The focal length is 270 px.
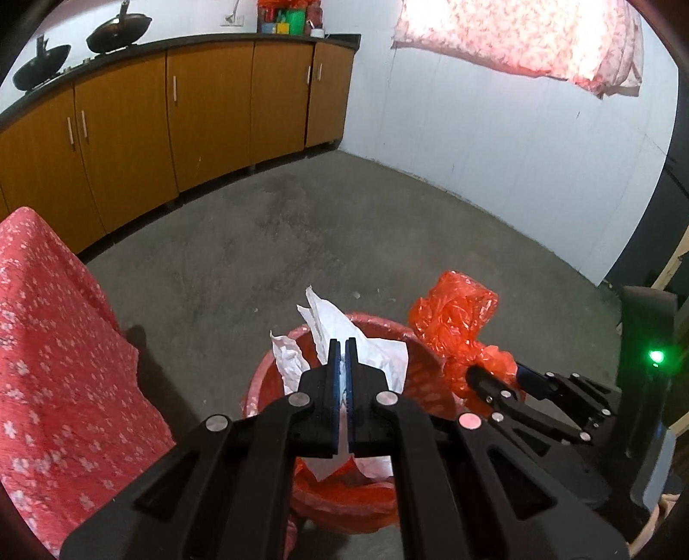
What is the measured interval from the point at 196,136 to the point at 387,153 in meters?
1.13

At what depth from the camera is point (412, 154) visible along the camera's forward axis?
4.695ft

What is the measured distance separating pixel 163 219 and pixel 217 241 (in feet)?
1.23

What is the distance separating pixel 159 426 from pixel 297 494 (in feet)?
0.83

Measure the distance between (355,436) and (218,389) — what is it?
584 mm

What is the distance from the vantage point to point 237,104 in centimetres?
93.5

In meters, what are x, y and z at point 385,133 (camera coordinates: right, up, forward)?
(0.256, 0.907, 1.458)

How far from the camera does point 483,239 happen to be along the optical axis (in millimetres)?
1124

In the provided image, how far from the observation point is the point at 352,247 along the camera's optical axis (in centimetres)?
94.7

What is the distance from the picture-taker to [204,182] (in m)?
1.12

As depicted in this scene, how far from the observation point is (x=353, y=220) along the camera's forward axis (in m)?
1.07

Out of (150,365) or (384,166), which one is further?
(384,166)

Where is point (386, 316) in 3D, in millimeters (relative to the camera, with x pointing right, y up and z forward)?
(121, -104, 737)

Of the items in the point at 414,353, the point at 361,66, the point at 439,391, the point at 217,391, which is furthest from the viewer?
the point at 361,66

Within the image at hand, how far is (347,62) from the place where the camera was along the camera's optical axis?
4.051ft

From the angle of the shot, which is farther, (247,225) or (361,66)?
(361,66)

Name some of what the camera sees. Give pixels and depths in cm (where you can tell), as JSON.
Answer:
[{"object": "red flowered cloth", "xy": [64, 366]}, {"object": "concrete floor", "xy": [344, 216], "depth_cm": 108.8}, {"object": "red bin", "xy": [430, 388], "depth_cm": 35.5}]

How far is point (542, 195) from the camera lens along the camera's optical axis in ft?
3.49
